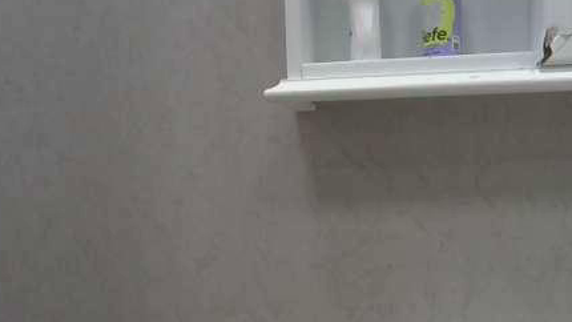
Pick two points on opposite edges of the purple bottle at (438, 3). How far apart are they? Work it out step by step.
True span ≈ 4.0 cm
Edges: (422, 3), (459, 3)
Apparent span = 459 − 422 = 37 px
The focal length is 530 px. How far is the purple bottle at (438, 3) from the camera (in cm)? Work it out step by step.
Depth = focal length × true span ÷ apparent span = 530 × 4.0 ÷ 37 = 57.3 cm
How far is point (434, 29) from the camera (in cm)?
56.0
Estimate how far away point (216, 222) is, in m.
0.699
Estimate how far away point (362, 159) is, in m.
0.662
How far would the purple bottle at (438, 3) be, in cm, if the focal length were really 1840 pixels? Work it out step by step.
Depth = focal length × true span ÷ apparent span = 1840 × 4.0 ÷ 37 = 198.9 cm
